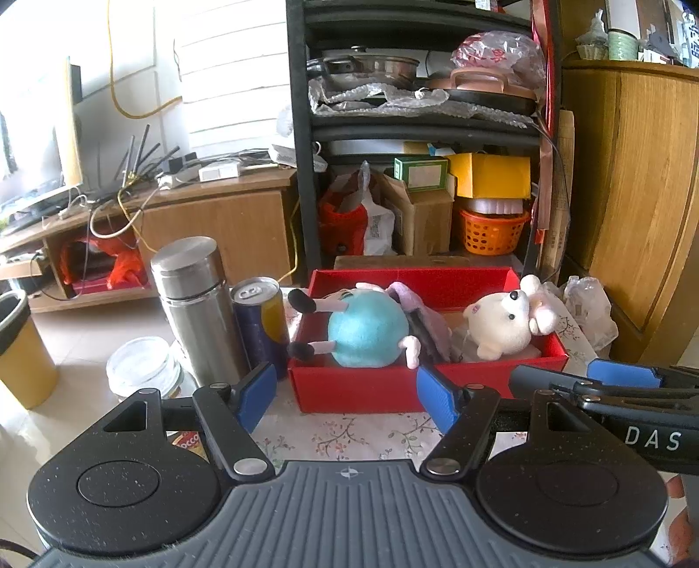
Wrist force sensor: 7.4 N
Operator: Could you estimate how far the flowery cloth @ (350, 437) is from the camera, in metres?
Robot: 0.302
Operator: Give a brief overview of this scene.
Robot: A robot gripper reaches over a table with a floral covering, where an open box holds several soft toys beside a metal flask and a drink can. Behind the table are a dark shelving rack loaded with pans, bags and boxes, and a wooden desk with a monitor and cables.
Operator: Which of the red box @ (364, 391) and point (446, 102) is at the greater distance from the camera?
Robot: point (446, 102)
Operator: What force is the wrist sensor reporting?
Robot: The wrist sensor is reporting a force of 7.4 N.
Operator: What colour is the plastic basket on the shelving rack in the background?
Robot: Orange
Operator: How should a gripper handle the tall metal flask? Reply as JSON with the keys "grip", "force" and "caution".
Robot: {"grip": "close around the middle of the body from the side", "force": "firm but moderate", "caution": "keep it upright, since the surface may be slippery and it may hold liquid"}
